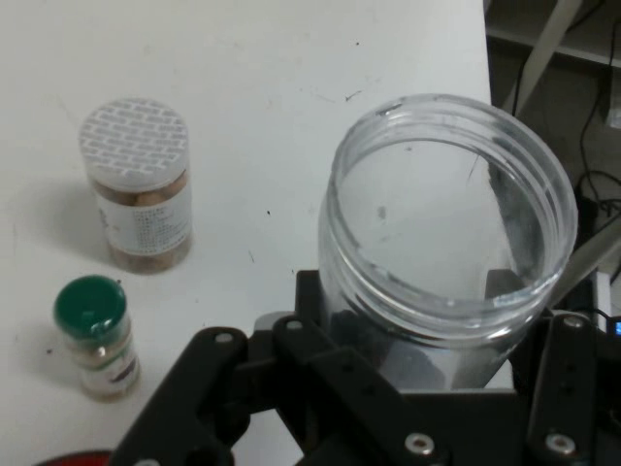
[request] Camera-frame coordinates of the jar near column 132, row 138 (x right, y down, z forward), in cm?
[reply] (-10.9, -5.8, 36.2)
